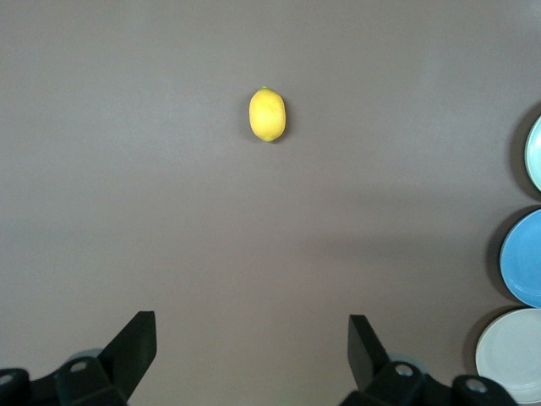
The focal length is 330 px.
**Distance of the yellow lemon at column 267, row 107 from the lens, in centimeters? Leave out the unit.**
53

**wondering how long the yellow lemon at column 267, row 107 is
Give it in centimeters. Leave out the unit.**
9

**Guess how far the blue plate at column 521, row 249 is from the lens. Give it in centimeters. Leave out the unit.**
61

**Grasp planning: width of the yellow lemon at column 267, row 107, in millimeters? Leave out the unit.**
59

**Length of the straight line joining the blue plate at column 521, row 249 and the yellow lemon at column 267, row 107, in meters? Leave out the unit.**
0.54

